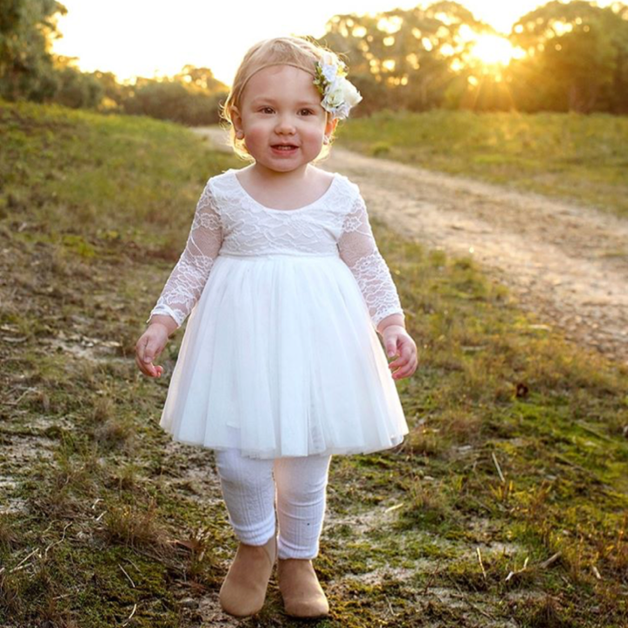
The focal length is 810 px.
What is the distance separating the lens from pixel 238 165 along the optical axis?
11312 millimetres

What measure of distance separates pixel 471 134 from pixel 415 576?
15394mm

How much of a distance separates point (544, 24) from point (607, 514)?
2592 centimetres

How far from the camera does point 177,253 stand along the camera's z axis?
18.5ft

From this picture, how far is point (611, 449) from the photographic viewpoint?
328cm

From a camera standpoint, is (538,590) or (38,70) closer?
(538,590)

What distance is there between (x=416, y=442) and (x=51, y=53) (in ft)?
71.5

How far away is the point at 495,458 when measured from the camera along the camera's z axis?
307cm

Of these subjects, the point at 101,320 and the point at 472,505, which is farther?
the point at 101,320

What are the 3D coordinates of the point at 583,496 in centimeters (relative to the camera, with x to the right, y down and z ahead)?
(96, 65, 288)

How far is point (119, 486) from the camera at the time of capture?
8.16 feet

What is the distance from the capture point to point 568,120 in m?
17.0

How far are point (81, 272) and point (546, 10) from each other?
2476 centimetres

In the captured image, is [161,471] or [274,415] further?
[161,471]

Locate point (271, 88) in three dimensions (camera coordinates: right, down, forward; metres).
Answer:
(-0.11, -0.57, 2.04)

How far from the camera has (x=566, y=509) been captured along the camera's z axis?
9.03ft

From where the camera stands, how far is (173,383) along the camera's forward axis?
2133mm

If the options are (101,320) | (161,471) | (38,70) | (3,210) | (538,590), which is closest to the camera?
(538,590)

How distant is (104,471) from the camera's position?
2.56 m

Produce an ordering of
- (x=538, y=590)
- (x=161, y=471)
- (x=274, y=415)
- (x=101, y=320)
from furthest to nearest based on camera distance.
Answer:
(x=101, y=320), (x=161, y=471), (x=538, y=590), (x=274, y=415)

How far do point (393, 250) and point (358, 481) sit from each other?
401 centimetres

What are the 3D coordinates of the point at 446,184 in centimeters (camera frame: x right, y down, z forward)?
(190, -185, 1160)

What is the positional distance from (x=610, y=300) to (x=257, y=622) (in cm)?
459
